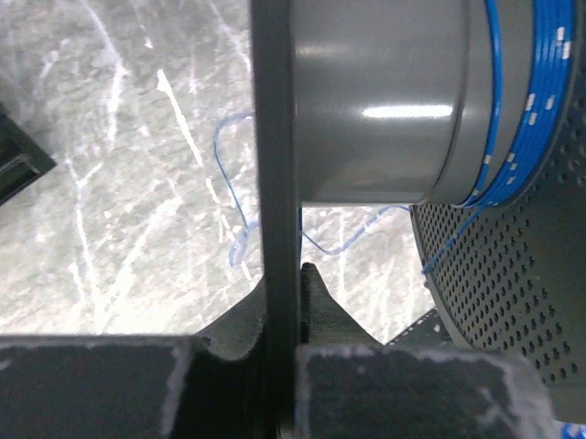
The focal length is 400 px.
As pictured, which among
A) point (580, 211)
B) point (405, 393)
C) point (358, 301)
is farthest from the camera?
point (358, 301)

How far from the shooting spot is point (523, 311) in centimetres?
10.0

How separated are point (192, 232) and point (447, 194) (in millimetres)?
339

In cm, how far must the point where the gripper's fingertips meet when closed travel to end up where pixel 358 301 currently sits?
40.5

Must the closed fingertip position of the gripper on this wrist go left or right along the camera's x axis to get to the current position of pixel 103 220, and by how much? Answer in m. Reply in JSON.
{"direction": "left", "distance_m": 0.178}

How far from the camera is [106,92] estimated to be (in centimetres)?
36.8

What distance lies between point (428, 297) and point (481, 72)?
550 mm

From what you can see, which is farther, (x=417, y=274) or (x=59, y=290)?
(x=417, y=274)

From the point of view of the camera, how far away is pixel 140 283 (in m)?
0.399

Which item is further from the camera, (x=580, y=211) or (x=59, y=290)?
(x=59, y=290)

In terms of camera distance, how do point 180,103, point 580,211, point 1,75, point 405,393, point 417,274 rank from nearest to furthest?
point 405,393 → point 580,211 → point 1,75 → point 180,103 → point 417,274

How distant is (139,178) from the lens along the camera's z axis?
1.277 ft

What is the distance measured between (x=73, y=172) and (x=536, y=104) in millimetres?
371

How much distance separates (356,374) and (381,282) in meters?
0.536

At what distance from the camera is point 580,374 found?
79mm

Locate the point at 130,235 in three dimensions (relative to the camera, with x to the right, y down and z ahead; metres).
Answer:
(-0.157, 0.016, 0.390)

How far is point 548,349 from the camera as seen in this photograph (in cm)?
8.9

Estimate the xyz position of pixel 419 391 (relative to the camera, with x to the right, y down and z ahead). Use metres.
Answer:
(0.010, 0.014, 0.031)

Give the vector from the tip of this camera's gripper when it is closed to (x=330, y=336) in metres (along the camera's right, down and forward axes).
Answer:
(0.006, 0.005, -0.070)

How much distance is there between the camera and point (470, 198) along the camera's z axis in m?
0.113

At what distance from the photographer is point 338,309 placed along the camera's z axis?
0.096m

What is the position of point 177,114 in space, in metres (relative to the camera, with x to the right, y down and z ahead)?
(-0.114, -0.104, 0.398)

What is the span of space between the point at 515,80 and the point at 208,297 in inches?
15.24

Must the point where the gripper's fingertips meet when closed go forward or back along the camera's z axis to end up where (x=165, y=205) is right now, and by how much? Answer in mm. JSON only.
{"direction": "forward", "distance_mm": 253}

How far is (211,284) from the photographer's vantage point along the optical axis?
1.425ft

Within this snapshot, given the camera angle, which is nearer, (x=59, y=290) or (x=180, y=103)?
(x=59, y=290)
